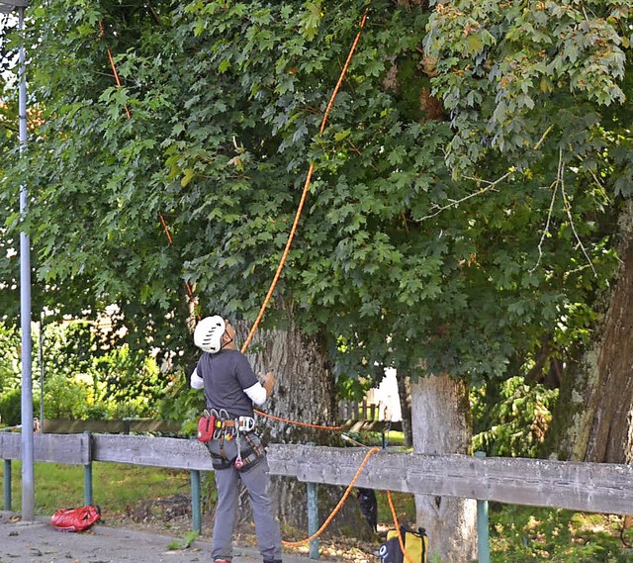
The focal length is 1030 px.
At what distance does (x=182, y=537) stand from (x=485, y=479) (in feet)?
11.8

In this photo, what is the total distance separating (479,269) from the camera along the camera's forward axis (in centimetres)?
1038

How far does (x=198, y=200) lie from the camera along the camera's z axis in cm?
999

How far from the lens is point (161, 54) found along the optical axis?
35.4 feet

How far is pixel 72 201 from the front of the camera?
446 inches

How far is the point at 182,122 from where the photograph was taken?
10.4 metres

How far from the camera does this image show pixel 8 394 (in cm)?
2442

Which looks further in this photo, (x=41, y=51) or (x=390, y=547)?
(x=41, y=51)

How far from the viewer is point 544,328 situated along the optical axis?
10336 mm

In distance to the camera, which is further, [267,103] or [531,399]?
[531,399]

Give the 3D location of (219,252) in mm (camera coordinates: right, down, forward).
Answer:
(-938, -276, 9898)

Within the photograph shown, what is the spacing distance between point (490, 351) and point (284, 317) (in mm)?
2078

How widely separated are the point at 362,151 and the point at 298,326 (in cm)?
213

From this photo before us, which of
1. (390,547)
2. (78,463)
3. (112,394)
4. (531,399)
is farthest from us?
(112,394)

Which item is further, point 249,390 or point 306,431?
point 306,431

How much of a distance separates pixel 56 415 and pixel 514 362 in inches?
574

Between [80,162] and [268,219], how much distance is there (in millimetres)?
2659

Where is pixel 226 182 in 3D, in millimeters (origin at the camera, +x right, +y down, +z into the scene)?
(-854, -933, 9703)

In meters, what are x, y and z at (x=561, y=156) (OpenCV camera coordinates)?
(2.12, -1.08, 8.89)

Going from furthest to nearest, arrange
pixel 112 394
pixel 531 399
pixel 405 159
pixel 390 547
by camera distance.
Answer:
1. pixel 112 394
2. pixel 531 399
3. pixel 405 159
4. pixel 390 547

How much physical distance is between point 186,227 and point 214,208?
1.31m

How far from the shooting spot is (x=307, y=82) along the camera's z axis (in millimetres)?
9711

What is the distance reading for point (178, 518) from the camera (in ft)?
41.5
